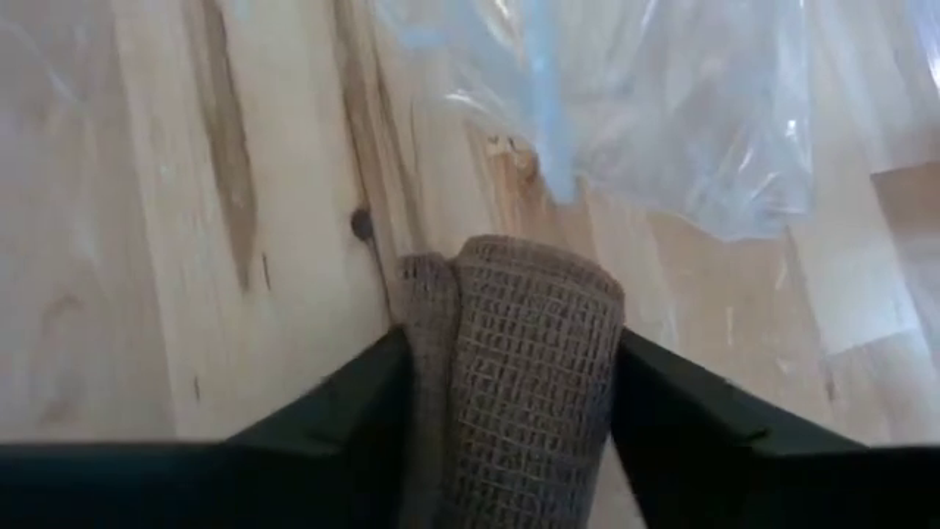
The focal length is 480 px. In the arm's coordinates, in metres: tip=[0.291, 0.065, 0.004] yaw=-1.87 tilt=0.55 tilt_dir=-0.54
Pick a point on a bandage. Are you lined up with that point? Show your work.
Bandage: at (530, 353)
Going straight down, the gripper lands at: (515, 344)
Gap right in the picture ≈ -0.003 m
Gap up in the picture ≈ -0.002 m
Picture right, in the arm's axes = (cos(yaw), sin(yaw)) = (cos(-1.87), sin(-1.87)) = (-0.295, -0.956)
Picture up, in the arm's axes = (-sin(yaw), cos(yaw)) = (0.956, -0.295)
Move = gap right · picture right + gap up · picture up = -0.003 · (-0.295, -0.956) + (-0.002) · (0.956, -0.295) = (-0.001, 0.003) m
New position = tip + move = (0.291, 0.065) + (-0.001, 0.003) = (0.290, 0.068) m
Length of the move = √((-0.001)² + 0.003²) = 0.003 m
Lined up (within 0.02 m)? 0.003 < 0.02, so yes
